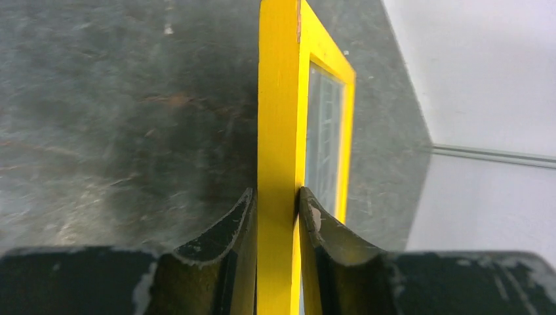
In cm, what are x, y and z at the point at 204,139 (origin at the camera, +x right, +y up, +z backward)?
(-7.4, 1.8, -27.0)

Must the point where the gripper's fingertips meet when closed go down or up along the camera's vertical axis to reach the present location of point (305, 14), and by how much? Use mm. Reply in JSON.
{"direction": "up", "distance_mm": 85}

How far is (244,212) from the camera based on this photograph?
105 mm

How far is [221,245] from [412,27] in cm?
62.9

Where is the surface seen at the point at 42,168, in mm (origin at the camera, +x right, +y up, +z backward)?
(-156, -7, -182)

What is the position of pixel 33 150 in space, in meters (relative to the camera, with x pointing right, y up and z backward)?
(-0.158, 0.005, -0.177)

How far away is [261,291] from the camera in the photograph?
0.478 ft

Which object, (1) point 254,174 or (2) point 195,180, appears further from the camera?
(1) point 254,174

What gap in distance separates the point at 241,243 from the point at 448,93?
2.540 ft

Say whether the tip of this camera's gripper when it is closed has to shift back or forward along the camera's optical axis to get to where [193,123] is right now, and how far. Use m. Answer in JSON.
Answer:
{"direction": "forward", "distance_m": 0.109}

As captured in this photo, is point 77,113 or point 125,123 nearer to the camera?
point 77,113

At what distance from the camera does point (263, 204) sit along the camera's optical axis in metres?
0.14

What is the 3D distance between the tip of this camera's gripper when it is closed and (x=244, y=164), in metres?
0.17

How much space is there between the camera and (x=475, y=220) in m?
0.82

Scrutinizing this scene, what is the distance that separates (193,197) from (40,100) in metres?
0.14

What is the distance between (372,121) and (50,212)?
0.49 meters

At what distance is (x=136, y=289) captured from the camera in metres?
0.03

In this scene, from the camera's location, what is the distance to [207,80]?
0.26m

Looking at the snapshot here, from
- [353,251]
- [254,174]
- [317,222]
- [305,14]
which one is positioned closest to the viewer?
[353,251]

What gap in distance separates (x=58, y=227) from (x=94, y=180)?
0.124 feet

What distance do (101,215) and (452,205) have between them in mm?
935

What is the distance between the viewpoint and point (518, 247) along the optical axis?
0.74m

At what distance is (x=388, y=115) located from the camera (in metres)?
0.60

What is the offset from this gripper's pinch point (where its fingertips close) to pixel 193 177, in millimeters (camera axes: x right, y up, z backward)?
(-82, 1, -118)

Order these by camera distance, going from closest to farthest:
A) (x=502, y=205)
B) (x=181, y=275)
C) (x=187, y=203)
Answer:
(x=181, y=275)
(x=187, y=203)
(x=502, y=205)

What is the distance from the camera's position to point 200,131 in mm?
266

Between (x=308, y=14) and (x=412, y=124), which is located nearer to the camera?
(x=308, y=14)
